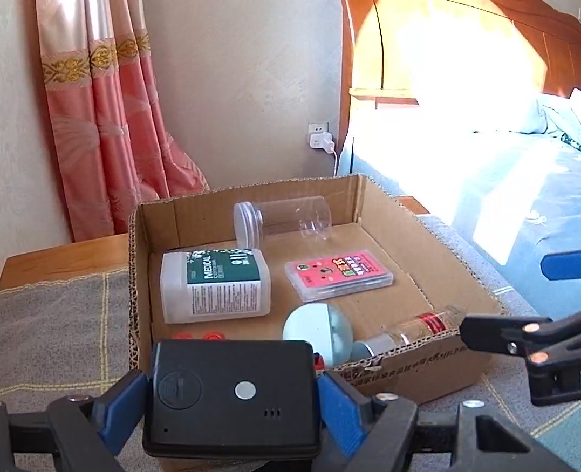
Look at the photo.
Q1. which one is more distant the spot at [38, 402] or the spot at [278, 71]
A1. The spot at [278, 71] is further away.

Q2. which one is more distant the spot at [273, 122] or the spot at [175, 72]
A2. The spot at [273, 122] is further away.

Q3. which one is more distant the spot at [29, 350] or the spot at [393, 26]
A3. The spot at [393, 26] is further away.

Q4. Depth of the spot at [351, 60] from the viewer? Measure in centimeters.
A4. It's 129 cm away.

